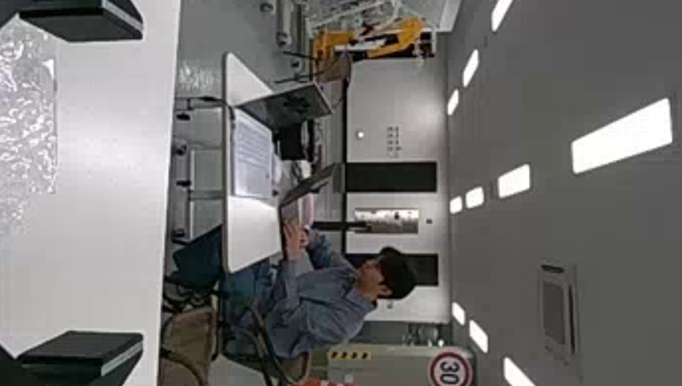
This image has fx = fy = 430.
[INFO] distance camera to the spot at (579, 135) (m): 3.38
[INFO] Distance (the spot at (149, 58), the spot at (26, 50)) (m): 0.22
[INFO] viewer distance to the spot at (569, 167) (m): 3.55
[INFO] dist the spot at (288, 256) to the spot at (579, 135) (m): 2.77
[INFO] real distance the spot at (569, 167) to the spot at (671, 359) (m): 1.70
[INFO] the spot at (149, 58) z distance from camera (m): 0.56
[INFO] sensor-to-spot at (671, 359) distance (m): 2.27
[INFO] the spot at (395, 4) distance from lens (m): 4.54
